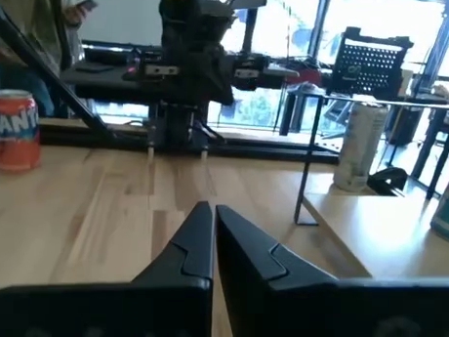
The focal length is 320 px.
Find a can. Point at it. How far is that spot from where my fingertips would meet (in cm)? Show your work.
Where the fingertips would meet: at (220, 216), depth ≈ 10.9 cm
Can: at (14, 116), depth ≈ 45.9 cm
Ahead = object depth − fingertip depth = 45.9 − 10.9 = 35.0 cm
Right of the fingertips ≈ -26.7 cm
Down from the fingertips ≈ -8.5 cm
Distance = √(ahead² + right² + down²) = √(35.0² + (-26.7)² + (-8.5)²) = 44.8 cm
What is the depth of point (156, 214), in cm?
43.7
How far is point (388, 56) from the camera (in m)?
2.145
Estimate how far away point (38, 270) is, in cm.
31.8
